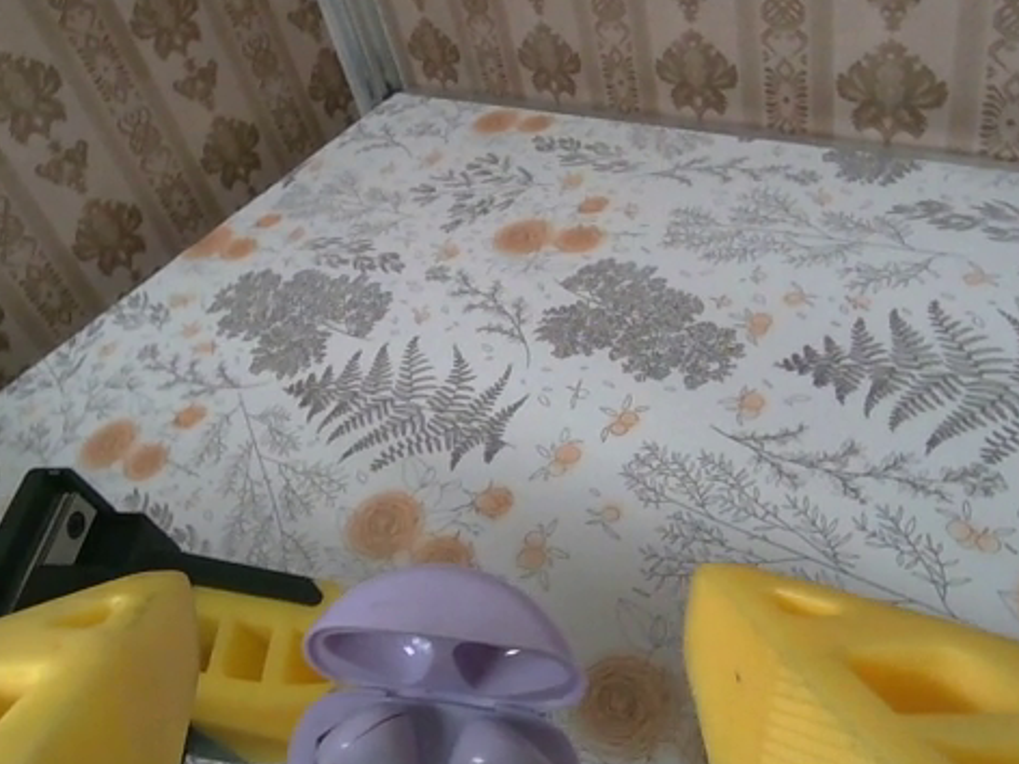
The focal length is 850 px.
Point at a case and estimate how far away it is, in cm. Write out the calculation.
Position in the image: (437, 719)
Opposite edges: (335, 685), (583, 685)
Apparent span = 583 - 335 = 248 px
Actual span ≈ 4.4 cm
Distance from the camera = focal length × actual span / apparent span = 850 × 4.4 / 248 = 15.1 cm
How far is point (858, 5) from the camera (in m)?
0.538
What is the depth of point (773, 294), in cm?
47.3
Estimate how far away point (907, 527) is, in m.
0.346
